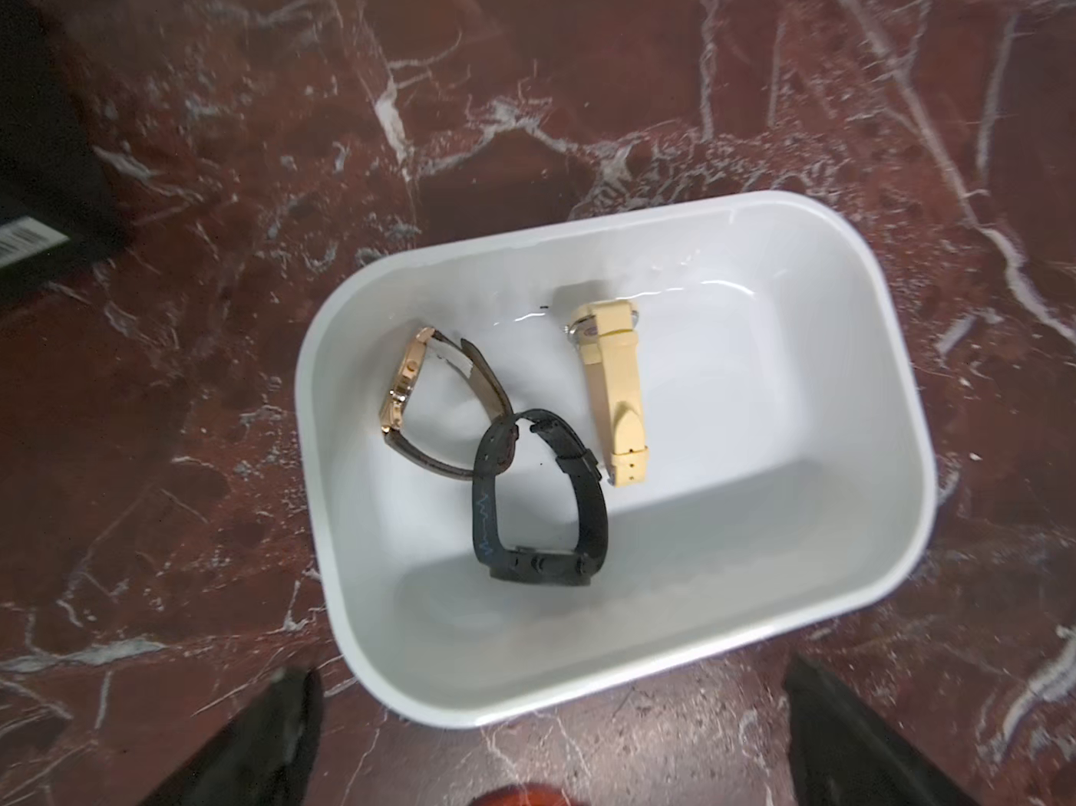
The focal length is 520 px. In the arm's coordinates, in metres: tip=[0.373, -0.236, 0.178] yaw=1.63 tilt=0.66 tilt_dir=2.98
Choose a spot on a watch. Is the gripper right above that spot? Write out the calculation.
Watch: at (529, 566)
Spot straight below the gripper: (504, 577)
Error right in the picture ≈ 0.009 m
Error up in the picture ≈ 0.004 m
Picture right, in the arm's axes = (cos(yaw), sin(yaw)) = (cos(1.63), sin(1.63)) = (-0.059, 0.998)
Picture up, in the arm's axes = (-sin(yaw), cos(yaw)) = (-0.998, -0.059)
Move = error right * picture right + error up * picture up = 0.009 * (-0.059, 0.998) + 0.004 * (-0.998, -0.059) = (-0.005, 0.009) m
Target = tip + move = (0.373, -0.236) + (-0.005, 0.009) = (0.368, -0.227) m
Distance to move = sqrt((-0.005)^2 + 0.009^2) = 0.010 m
Lined up (within 0.02 m)? 0.010 < 0.02, so yes
